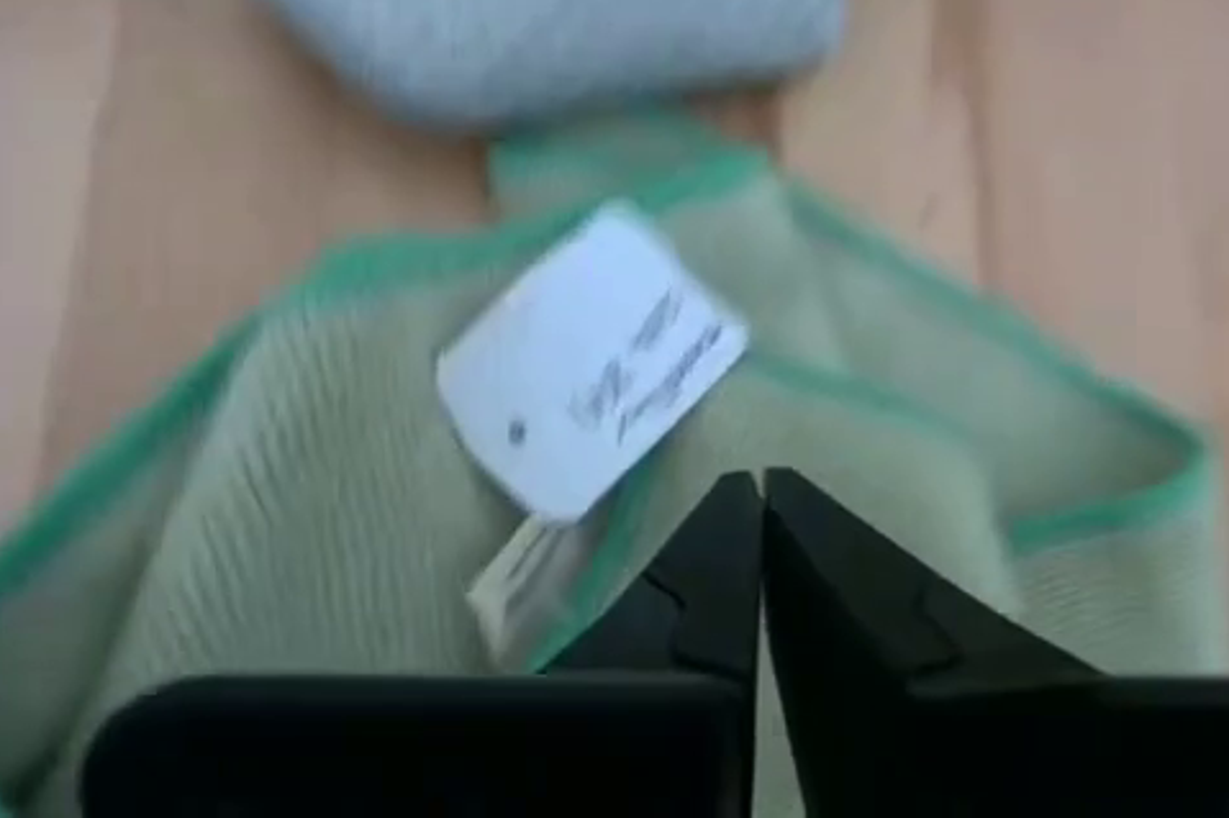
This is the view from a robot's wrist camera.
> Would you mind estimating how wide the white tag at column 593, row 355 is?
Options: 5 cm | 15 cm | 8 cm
5 cm
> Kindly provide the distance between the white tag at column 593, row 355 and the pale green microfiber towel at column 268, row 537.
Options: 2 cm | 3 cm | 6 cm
6 cm
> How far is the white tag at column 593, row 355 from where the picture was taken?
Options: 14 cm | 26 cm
14 cm
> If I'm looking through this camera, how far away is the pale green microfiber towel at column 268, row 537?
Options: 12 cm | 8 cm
12 cm
